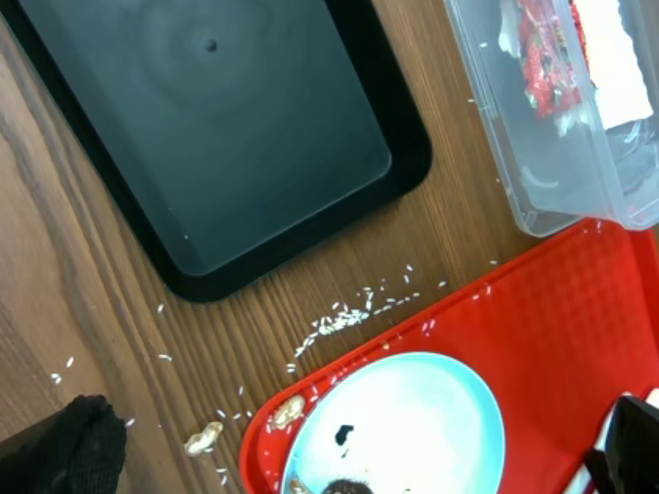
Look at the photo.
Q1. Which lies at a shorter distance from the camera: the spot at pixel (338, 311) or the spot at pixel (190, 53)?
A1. spot at pixel (190, 53)

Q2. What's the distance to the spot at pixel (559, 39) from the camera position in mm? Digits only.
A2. 303

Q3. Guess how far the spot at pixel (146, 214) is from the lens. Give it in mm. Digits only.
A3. 316

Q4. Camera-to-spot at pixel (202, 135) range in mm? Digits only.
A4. 322

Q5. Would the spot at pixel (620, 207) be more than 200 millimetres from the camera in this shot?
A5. yes

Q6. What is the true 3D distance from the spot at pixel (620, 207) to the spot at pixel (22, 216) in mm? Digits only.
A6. 360

